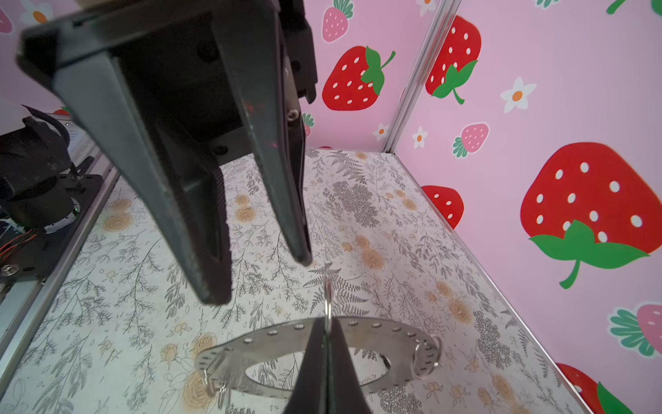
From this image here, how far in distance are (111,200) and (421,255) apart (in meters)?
0.602

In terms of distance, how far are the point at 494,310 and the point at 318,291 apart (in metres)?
0.335

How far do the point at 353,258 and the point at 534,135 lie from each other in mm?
407

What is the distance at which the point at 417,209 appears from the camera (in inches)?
23.59

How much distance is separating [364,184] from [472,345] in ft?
1.271

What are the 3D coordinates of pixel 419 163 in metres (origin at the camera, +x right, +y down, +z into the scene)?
(0.282, -0.111, 0.712)

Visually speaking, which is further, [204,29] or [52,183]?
[52,183]

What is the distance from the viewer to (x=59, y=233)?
1.132 ft

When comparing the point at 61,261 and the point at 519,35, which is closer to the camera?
the point at 61,261

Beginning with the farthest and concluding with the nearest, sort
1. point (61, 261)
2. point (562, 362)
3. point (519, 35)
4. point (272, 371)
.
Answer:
point (519, 35), point (562, 362), point (61, 261), point (272, 371)

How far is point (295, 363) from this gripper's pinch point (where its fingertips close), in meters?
0.260

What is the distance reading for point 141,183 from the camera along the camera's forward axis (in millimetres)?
68

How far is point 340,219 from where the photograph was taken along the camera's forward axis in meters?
0.509

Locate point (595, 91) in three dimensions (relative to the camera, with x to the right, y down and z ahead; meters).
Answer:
(0.421, -0.161, 0.362)

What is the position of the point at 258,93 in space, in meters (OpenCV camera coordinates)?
(-0.021, -0.031, 0.071)

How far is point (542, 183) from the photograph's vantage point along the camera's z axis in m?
0.427

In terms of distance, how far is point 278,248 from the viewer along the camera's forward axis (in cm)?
42.3

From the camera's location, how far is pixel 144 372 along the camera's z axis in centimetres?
26.5

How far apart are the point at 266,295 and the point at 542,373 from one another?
454mm

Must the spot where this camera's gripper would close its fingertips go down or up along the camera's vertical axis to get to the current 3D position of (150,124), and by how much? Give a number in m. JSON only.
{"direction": "up", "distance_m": 0.074}

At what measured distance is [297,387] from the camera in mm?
62

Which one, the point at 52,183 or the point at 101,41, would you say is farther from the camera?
the point at 52,183

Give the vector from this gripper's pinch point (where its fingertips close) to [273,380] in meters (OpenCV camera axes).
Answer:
(-0.065, 0.157, 0.193)

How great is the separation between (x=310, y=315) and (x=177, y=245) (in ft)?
1.059

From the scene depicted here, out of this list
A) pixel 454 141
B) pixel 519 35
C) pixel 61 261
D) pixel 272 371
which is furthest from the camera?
pixel 454 141

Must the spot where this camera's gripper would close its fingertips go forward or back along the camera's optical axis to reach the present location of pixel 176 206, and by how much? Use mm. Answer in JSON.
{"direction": "back", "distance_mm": 26}

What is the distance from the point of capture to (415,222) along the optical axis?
55.9 cm
